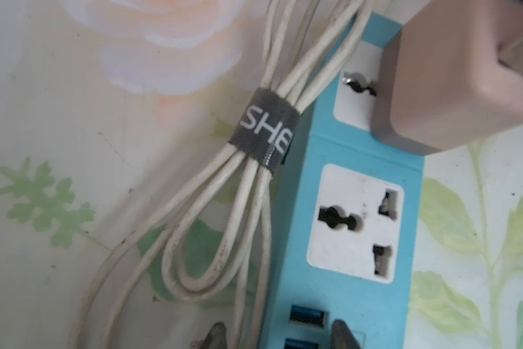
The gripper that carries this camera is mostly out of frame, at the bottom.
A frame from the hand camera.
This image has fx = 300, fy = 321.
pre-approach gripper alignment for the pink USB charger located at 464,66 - 46 millimeters right, then 76 millimeters up
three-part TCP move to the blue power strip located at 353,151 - 26 millimeters right, then 44 millimeters up, then 39 millimeters forward
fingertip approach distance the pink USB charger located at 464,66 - 16 millimeters
